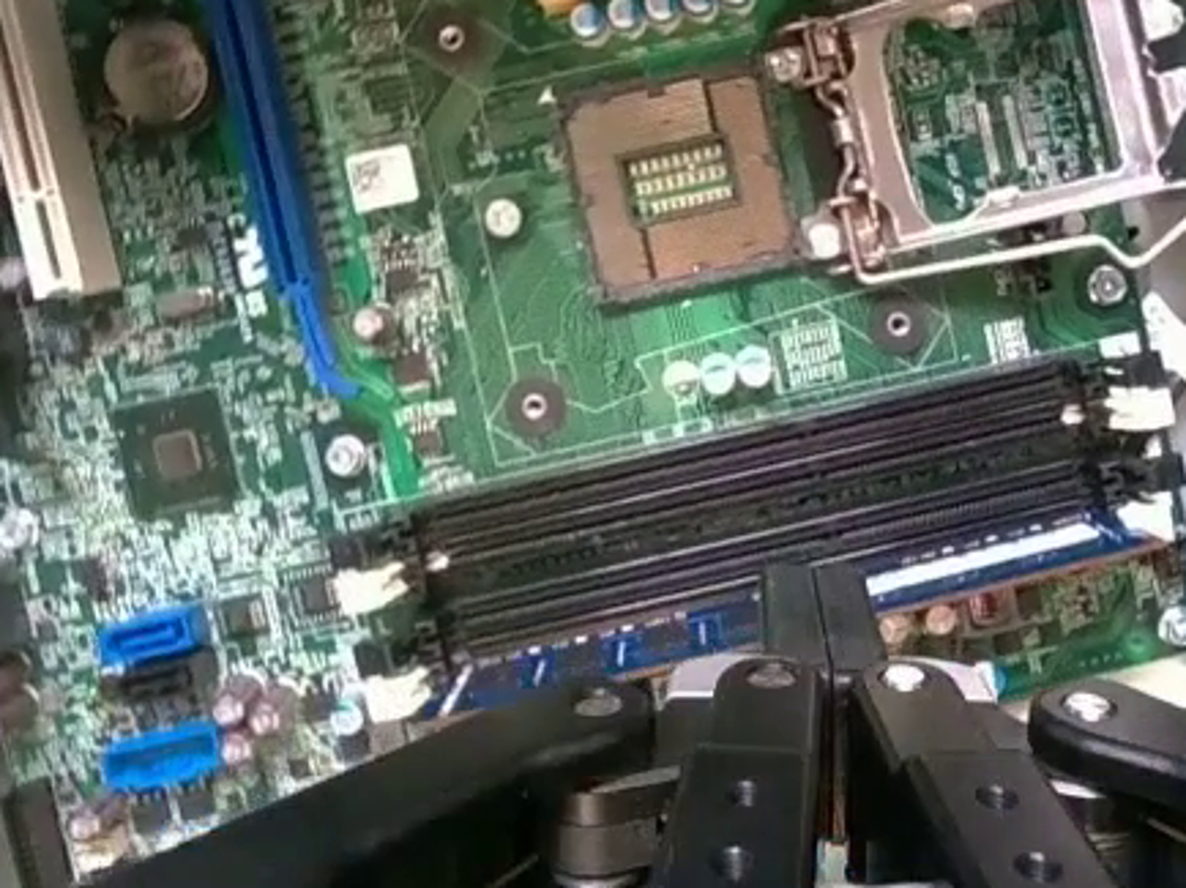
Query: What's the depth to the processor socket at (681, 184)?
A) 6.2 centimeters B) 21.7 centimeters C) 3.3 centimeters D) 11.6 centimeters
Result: B
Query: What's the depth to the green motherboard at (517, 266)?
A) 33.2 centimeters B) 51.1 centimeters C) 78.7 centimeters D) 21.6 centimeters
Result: D
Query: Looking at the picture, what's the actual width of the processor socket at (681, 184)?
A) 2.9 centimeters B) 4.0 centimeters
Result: B
